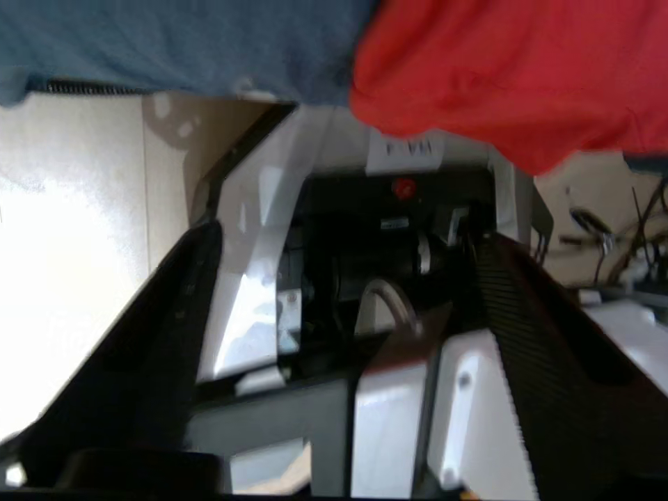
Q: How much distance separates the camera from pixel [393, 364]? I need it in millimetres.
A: 308
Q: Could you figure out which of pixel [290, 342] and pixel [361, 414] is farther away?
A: pixel [290, 342]
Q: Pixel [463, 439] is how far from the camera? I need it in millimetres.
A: 346
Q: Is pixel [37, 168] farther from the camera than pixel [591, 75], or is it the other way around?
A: pixel [37, 168]
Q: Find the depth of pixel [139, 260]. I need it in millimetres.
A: 742
